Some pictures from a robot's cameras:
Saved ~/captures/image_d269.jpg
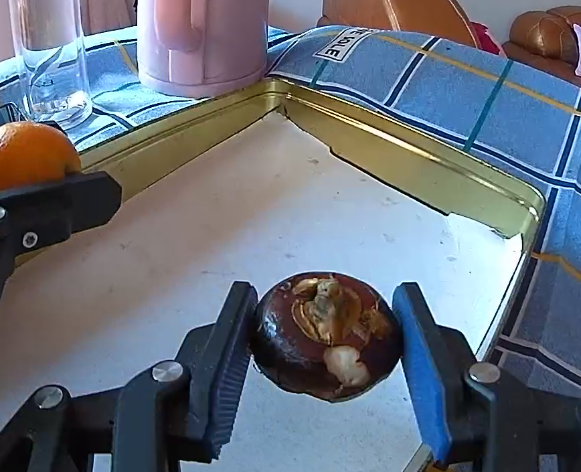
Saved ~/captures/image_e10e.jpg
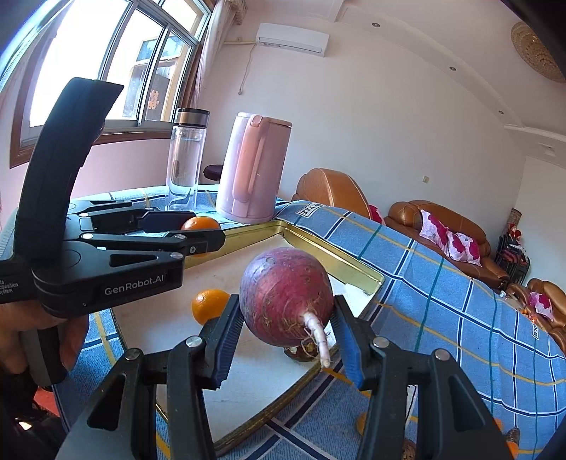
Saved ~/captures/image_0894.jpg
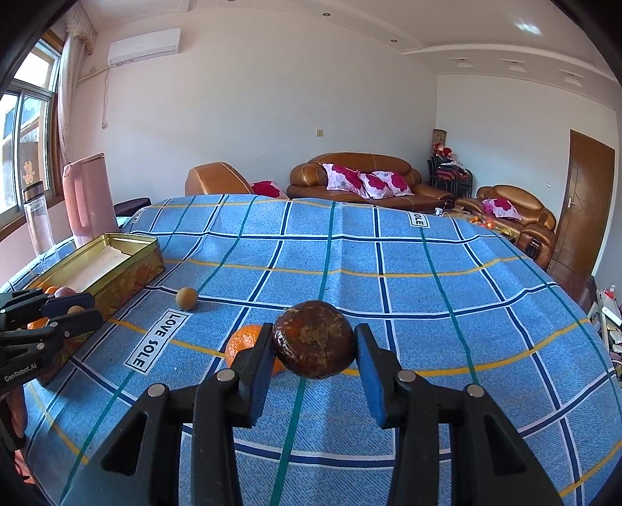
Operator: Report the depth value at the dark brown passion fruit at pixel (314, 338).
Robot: Roughly 103mm.
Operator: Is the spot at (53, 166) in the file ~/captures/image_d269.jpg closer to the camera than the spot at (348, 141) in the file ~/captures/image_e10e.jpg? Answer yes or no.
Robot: Yes.
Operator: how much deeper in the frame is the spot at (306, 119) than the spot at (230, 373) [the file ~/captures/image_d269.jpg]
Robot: Roughly 188mm.
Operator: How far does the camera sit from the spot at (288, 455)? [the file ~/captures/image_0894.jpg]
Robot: Roughly 120mm.
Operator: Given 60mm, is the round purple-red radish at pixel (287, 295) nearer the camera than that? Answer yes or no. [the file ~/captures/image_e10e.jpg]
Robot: No.
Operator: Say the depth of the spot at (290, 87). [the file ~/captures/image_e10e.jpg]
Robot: Roughly 1980mm.
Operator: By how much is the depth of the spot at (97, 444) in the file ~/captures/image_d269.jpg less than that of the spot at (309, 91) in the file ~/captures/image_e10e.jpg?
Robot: 1928mm.
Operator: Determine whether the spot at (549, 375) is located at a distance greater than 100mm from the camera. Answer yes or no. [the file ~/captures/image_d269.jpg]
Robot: Yes.
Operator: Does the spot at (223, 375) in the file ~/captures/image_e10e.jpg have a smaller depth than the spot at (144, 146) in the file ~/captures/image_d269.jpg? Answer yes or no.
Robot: Yes.
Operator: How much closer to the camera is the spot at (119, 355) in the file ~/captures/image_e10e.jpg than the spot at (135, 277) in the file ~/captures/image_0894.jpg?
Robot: 131mm.
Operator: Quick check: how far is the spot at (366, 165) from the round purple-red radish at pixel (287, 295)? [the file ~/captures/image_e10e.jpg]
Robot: Roughly 2626mm.
